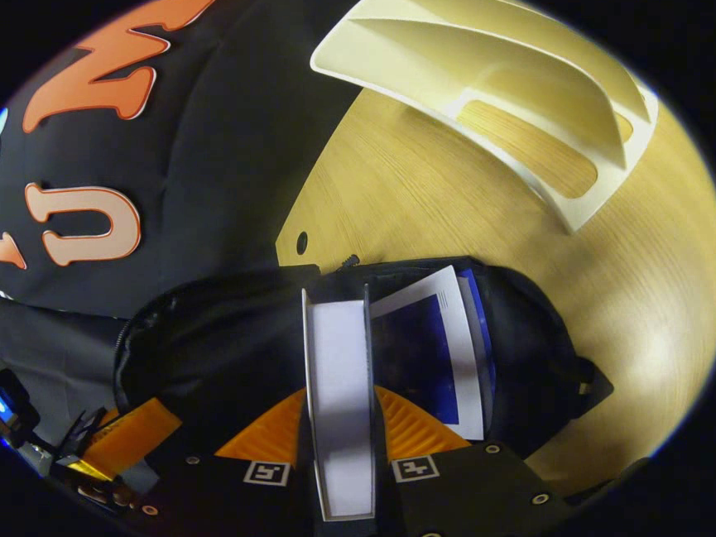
Q: From this vantage point, how far off is the surface at x=441, y=231? Reply in plain English.
A: Looks like 28.9 cm.
Q: How far off is the surface at x=396, y=409 from whoever took this picture? Reply in plain English.
A: 11.2 cm, roughly.
Q: Can you tell how far the surface at x=127, y=172 is from the camera? Reply in plain English.
A: I'd say 32.3 cm.
Q: distance from camera to the surface at x=145, y=243? Reply in plain English.
A: 48.9 cm, roughly.
Q: I need to know which is nearer the camera, the surface at x=262, y=429 or the surface at x=274, y=132. Reply in plain English.
A: The surface at x=262, y=429, by the look of it.
Q: How far is it from the surface at x=127, y=172 over to the surface at x=262, y=429? Reply in plain English.
A: Roughly 53.5 cm.
Q: what depth is the surface at x=281, y=440 at
Reply in plain English.
A: Roughly 8.3 cm.
Q: How much distance lies between the surface at x=281, y=440 and the surface at x=145, y=243, point to point? Reply in plain English.
A: Best guess: 64.7 cm.
